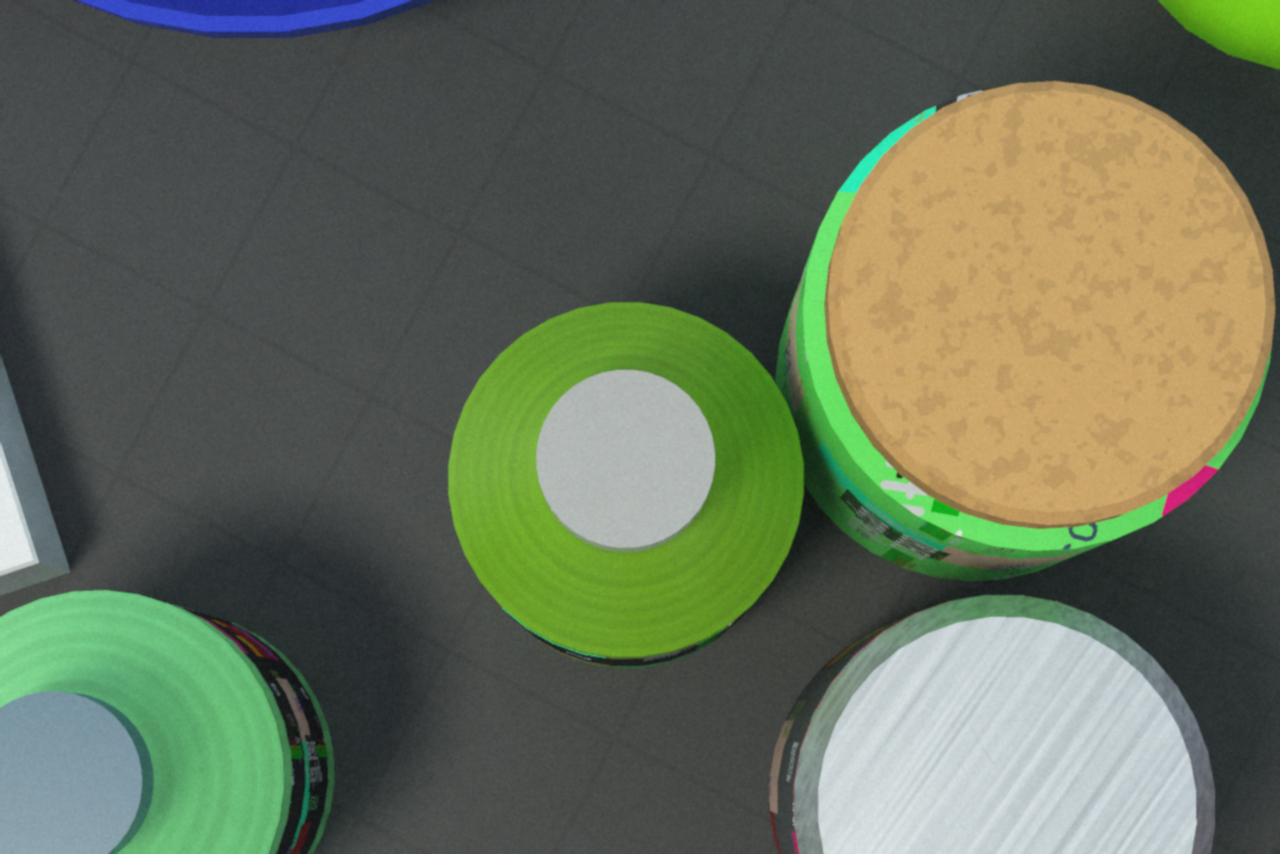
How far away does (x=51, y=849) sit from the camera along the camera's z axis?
1.740 feet

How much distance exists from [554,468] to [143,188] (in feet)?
0.58

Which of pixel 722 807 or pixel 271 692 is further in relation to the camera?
pixel 722 807

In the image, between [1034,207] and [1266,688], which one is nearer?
[1034,207]

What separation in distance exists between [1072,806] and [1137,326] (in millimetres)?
85

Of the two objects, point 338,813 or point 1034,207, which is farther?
point 338,813

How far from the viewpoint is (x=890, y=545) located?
25.11 inches

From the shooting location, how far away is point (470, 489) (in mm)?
578

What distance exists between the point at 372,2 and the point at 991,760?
0.19 metres

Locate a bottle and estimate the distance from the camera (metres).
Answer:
[626, 483], 0.542 metres

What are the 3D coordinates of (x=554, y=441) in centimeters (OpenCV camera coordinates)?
(-1.4, 0.2, 54.3)

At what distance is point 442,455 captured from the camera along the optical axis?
0.68 meters

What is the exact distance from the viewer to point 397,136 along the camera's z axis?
0.69 metres

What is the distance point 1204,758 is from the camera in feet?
1.86

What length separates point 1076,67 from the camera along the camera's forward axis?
687mm

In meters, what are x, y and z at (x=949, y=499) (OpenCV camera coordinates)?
(0.052, 0.012, 0.547)

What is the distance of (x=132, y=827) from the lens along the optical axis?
0.53 metres
